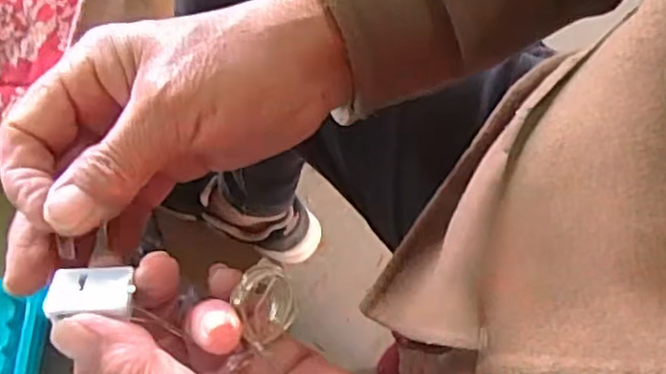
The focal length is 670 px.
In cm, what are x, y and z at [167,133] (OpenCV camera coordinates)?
(-5.7, -1.9, 22.8)

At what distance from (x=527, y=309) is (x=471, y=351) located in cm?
11.8

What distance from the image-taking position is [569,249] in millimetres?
234

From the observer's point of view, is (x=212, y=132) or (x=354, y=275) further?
(x=354, y=275)

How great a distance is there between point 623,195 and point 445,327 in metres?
0.180

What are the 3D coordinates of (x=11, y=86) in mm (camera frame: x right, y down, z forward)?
(-157, -49, 325)

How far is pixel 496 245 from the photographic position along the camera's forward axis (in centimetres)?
25.7

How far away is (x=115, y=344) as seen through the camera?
21.0cm

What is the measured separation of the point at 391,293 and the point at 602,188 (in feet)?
0.757

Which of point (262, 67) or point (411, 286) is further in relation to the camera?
point (411, 286)

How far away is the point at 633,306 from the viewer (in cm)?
21.4

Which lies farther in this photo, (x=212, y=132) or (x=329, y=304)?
(x=329, y=304)

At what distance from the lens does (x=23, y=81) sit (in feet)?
1.067

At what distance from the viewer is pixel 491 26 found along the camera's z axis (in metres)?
0.279

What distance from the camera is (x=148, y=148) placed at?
0.751 ft

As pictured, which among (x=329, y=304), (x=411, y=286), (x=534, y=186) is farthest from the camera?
(x=329, y=304)

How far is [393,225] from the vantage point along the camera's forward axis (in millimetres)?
494

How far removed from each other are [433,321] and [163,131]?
0.691 feet

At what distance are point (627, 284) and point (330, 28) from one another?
0.445 ft

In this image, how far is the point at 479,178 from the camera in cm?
39.0

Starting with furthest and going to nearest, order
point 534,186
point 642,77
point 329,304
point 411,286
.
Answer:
1. point 329,304
2. point 411,286
3. point 534,186
4. point 642,77

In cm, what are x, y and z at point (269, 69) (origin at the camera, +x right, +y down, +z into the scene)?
(-2.2, -4.2, 23.7)
